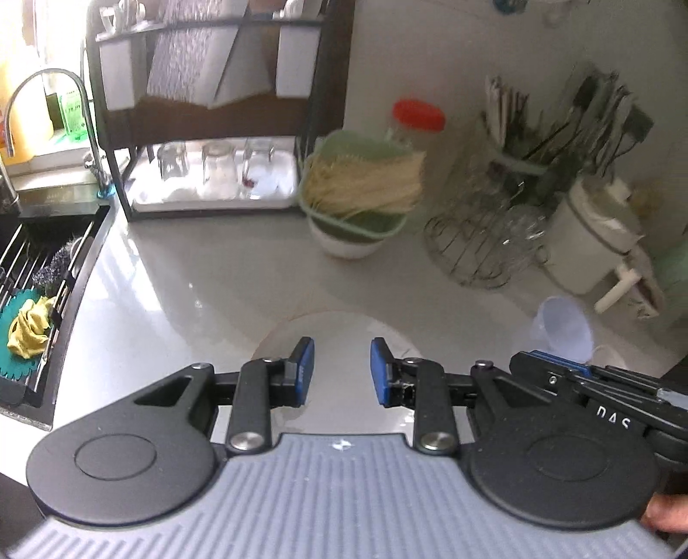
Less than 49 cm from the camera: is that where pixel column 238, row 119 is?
yes
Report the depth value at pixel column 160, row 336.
33.6 cm
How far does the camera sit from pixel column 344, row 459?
5.6 cm
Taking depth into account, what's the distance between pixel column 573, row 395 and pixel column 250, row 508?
17.2 cm
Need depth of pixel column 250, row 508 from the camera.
4.2 cm
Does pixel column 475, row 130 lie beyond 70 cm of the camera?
no
